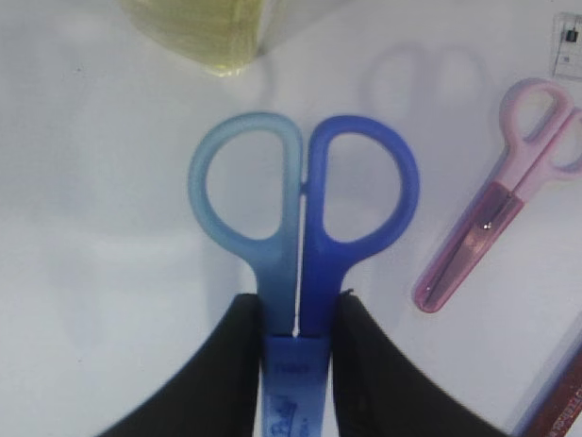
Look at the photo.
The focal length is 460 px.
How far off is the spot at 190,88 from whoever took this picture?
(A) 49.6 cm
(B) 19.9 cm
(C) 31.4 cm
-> B
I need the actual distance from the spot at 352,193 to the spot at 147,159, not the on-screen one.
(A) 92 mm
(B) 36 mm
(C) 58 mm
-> A
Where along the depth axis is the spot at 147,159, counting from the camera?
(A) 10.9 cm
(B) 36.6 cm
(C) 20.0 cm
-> C
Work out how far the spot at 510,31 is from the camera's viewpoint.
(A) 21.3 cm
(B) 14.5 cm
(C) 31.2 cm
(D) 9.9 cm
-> A
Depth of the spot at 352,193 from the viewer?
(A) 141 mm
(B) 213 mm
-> B
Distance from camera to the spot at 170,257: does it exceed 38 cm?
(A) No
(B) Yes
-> A
